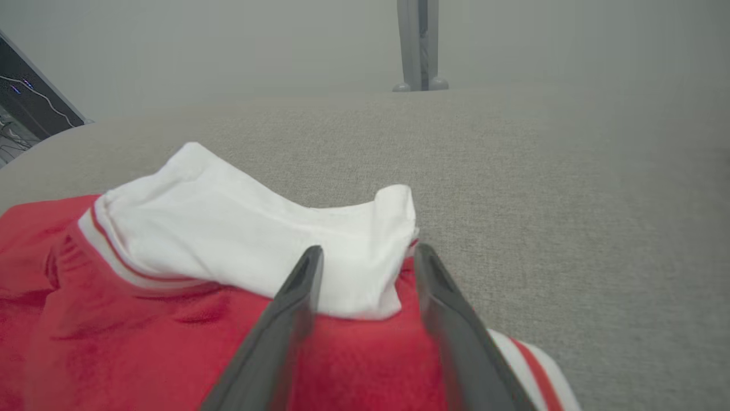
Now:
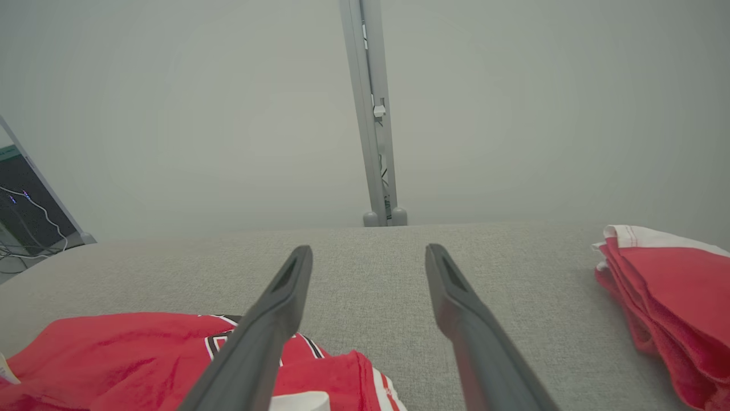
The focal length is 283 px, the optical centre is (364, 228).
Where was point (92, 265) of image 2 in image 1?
[75, 146]
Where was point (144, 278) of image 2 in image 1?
[123, 157]
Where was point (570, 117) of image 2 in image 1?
out of view
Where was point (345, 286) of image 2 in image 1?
[368, 163]
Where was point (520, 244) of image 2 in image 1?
[633, 110]
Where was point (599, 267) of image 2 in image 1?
out of view
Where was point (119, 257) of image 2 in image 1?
[102, 136]
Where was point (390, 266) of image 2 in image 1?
[434, 137]
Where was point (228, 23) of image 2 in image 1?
out of view
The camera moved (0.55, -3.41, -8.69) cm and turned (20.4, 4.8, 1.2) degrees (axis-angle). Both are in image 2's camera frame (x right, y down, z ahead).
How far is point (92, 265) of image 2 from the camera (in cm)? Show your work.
Match in image 1: (75, 146)
Lens distortion: too large to triangulate
Depth by eye ≈ 44.9 cm
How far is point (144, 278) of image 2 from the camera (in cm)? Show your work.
Match in image 1: (123, 157)
Lens distortion: small
With the camera's turn undone = (123, 157) rotated by (-20.4, -4.8, -1.2) degrees = (85, 263)
Parallax in x = 85 - 144 = -59 px
Pixels from centre = 85 - 364 = -279 px
Depth = (focal length · move right - pixels from centre · move ahead) / parallax = (283 · 0.55 - (-279) · (-8.69)) / (-59) = (155.65 - 2424.51) / (-59) = -2268.86 / (-59) = 38.5 cm
